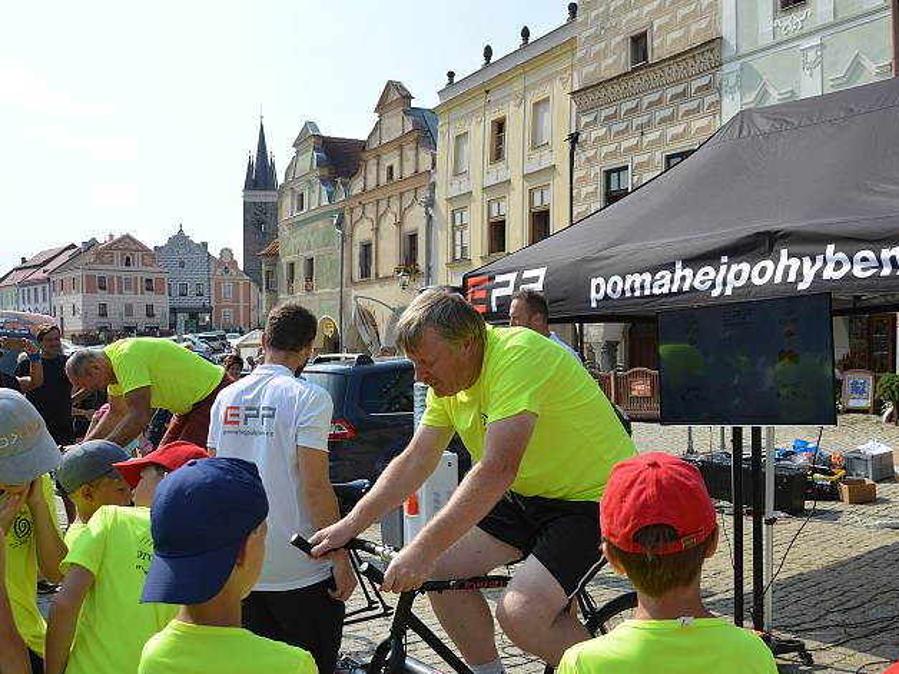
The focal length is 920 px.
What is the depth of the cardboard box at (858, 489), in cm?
966.4
